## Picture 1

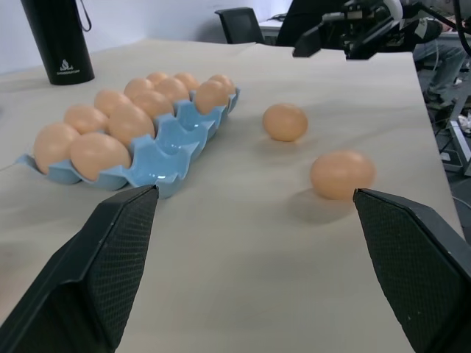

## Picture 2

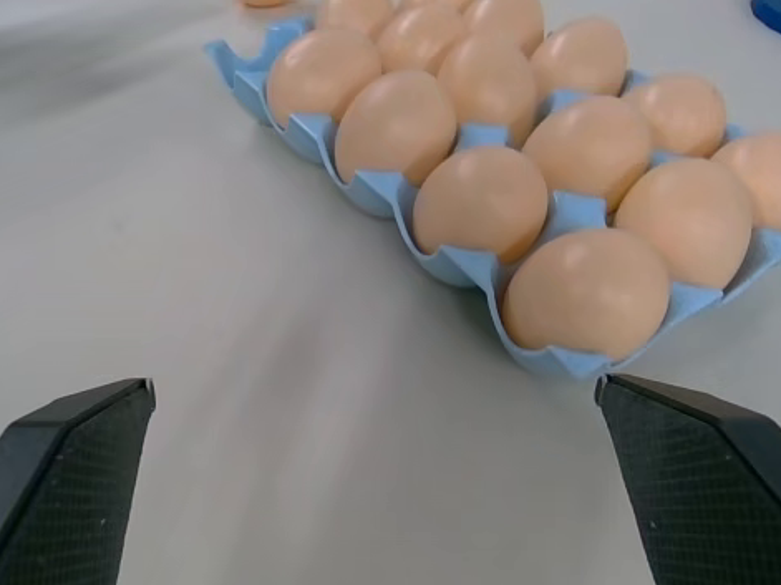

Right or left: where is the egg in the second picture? right
